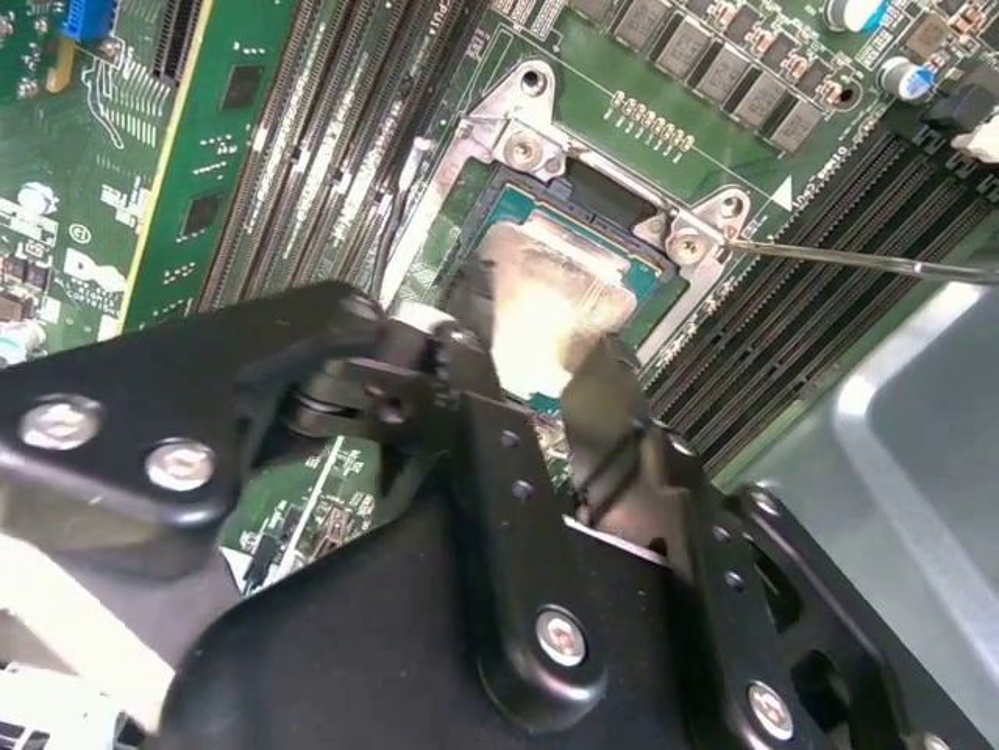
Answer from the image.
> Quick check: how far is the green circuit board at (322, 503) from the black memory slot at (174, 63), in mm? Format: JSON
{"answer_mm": 138}
